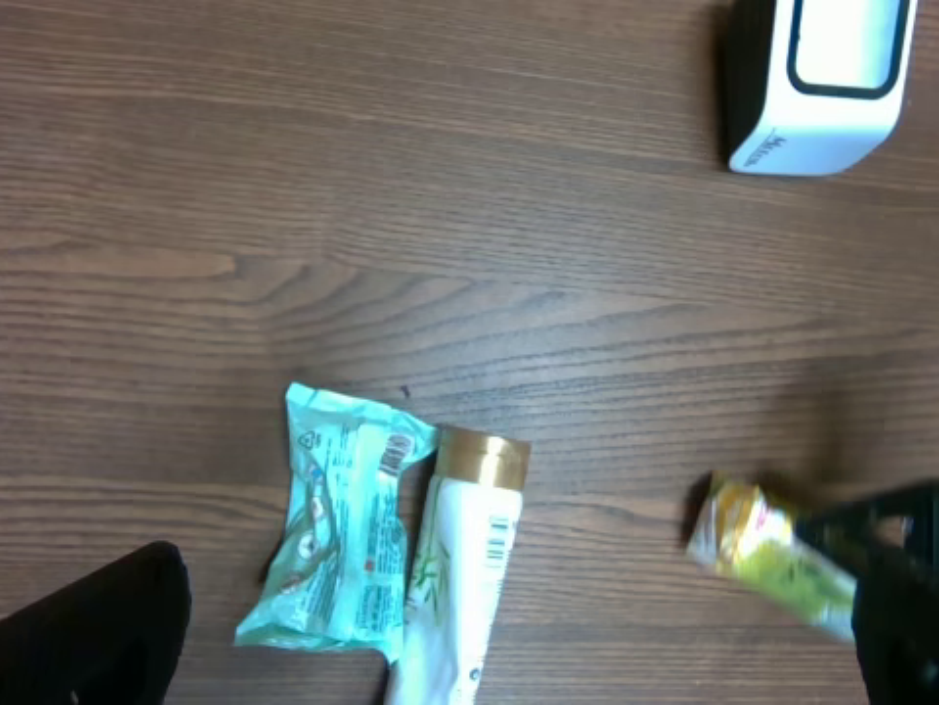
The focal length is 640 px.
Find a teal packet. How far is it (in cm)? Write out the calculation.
Location: (327, 608)
Edge pixels: (317, 650), (369, 402)
Apparent span = √((369 − 317)² + (650 − 402)²) = 253 px
Real span ≈ 12.3 cm
Distance = focal length × real span / apparent span = 640 × 12.3 / 253 = 31.1 cm
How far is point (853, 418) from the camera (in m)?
0.409
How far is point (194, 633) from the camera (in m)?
0.321
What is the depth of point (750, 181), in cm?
41.1
